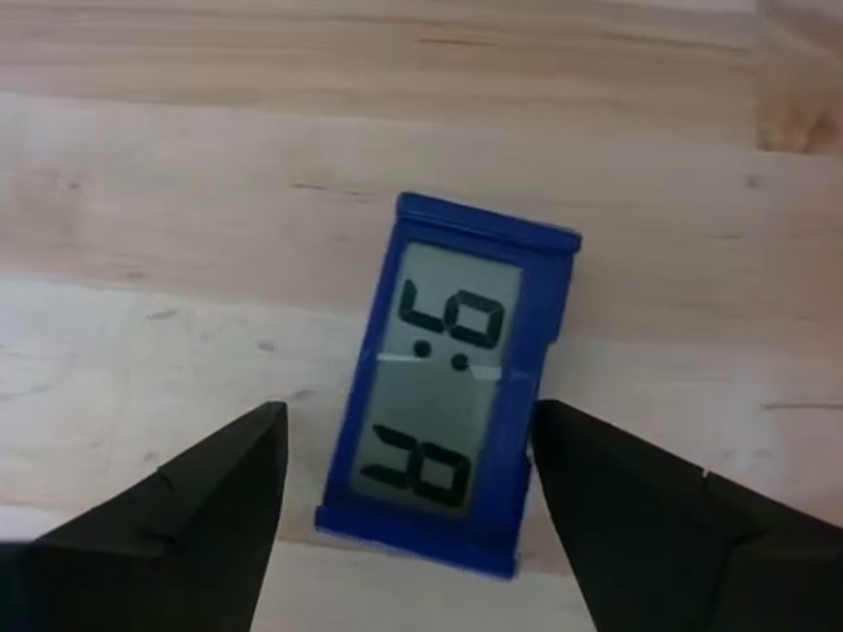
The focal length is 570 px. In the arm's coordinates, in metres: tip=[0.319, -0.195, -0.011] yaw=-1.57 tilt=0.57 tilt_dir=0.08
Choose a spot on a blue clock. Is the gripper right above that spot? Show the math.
Blue clock: pixel (455, 408)
Spot straight below the gripper: (415, 420)
Offset right in the picture: about 0.007 m
Offset up in the picture: about 0.001 m
Picture right, in the arm's axes = (cos(yaw), sin(yaw)) = (cos(-1.57), sin(-1.57)) = (0.001, -1.000)
Picture up, in the arm's axes = (-sin(yaw), cos(yaw)) = (1.000, 0.001)
Move = offset right * picture right + offset up * picture up = 0.007 * (0.001, -1.000) + 0.001 * (1.000, 0.001) = (0.001, -0.007) m
New position = tip + move = (0.319, -0.195) + (0.001, -0.007) = (0.320, -0.202) m
Distance to move = sqrt(0.001^2 + (-0.007)^2) = 0.007 m
Lined up (within 0.02 m)? 0.007 < 0.02, so yes
